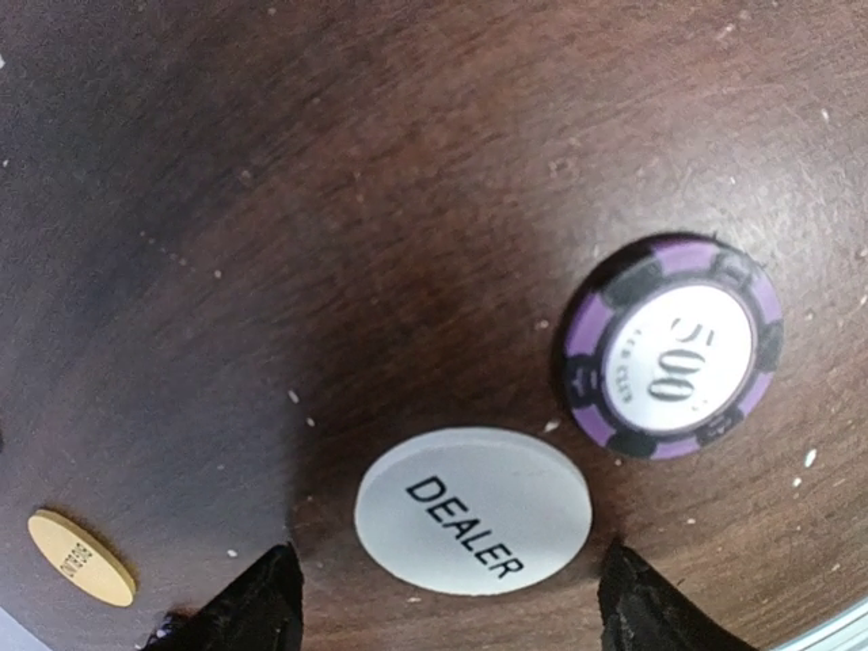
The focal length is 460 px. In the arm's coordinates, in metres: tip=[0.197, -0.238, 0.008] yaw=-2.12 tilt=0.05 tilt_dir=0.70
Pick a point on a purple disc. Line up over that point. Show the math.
Purple disc: pixel (673, 345)
Going straight down, the gripper lands at: (450, 575)
Offset right in the image ≈ 0.036 m
Offset up in the image ≈ 0.058 m
Image right, in the arm's axes = (cos(yaw), sin(yaw)) = (cos(-2.12), sin(-2.12)) = (-0.522, -0.853)
Image up, in the arm's axes = (-sin(yaw), cos(yaw)) = (0.853, -0.522)
Move = offset right × image right + offset up × image up = 0.036 × (-0.522, -0.853) + 0.058 × (0.853, -0.522) = (0.031, -0.061) m
New position = tip + move = (0.197, -0.238) + (0.031, -0.061) = (0.228, -0.299) m
Length of the move = √(0.031² + (-0.061)²) = 0.068 m
Lined up before the move (within 0.02 m)? 0.068 ≥ 0.02, so no
